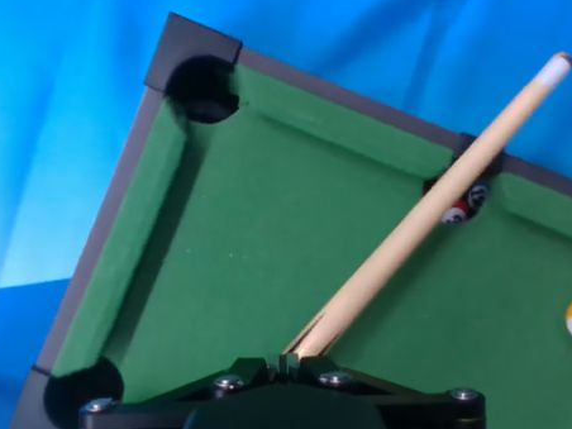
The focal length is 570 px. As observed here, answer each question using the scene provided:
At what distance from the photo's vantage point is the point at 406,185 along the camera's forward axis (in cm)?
31.4

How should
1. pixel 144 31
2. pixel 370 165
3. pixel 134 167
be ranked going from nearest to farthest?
1. pixel 134 167
2. pixel 370 165
3. pixel 144 31

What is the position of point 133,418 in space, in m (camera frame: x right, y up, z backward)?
(-0.030, -0.041, -0.116)

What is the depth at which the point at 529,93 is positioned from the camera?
28.3cm

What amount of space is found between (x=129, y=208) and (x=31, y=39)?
5.62 inches

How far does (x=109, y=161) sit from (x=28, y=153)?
0.164ft

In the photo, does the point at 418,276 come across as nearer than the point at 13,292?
Yes

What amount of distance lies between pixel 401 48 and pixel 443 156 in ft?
0.320

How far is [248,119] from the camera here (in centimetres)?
31.0

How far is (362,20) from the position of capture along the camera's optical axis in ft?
1.169

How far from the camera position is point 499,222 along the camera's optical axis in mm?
317

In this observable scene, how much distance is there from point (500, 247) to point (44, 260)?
27.8 cm

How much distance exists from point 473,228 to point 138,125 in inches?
7.43

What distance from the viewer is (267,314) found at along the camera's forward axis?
0.320 meters

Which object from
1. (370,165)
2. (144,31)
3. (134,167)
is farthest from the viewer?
(144,31)

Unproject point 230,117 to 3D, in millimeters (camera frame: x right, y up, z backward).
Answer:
(-30, 53, -310)

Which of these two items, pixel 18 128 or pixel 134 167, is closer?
pixel 134 167

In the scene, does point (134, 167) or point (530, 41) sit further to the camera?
point (530, 41)

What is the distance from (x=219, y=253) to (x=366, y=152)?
0.097 meters

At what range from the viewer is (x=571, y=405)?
327mm

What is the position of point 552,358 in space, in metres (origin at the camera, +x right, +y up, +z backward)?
(0.151, -0.082, -0.324)

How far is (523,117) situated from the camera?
0.931 ft

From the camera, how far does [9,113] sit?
1.176 ft
